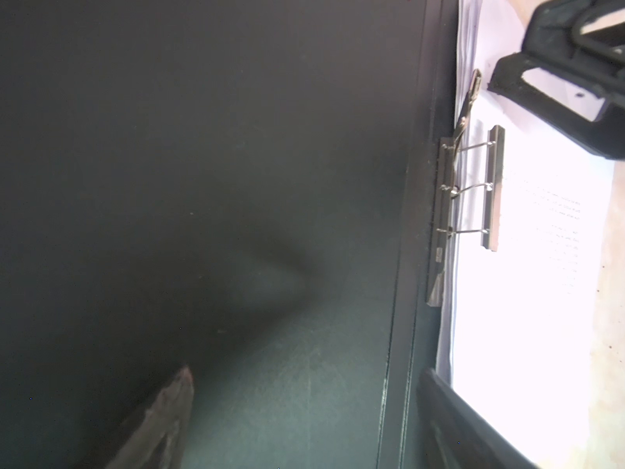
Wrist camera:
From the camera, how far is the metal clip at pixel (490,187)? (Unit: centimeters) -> ~15.7cm
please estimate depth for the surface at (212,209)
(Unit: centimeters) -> ~10.0cm
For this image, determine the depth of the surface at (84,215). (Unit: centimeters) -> ~8.2cm
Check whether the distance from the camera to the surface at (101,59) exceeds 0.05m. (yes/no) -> Yes
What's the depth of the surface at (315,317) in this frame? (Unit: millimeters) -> ~122mm
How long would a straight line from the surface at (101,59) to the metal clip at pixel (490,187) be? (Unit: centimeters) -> ~19.0cm
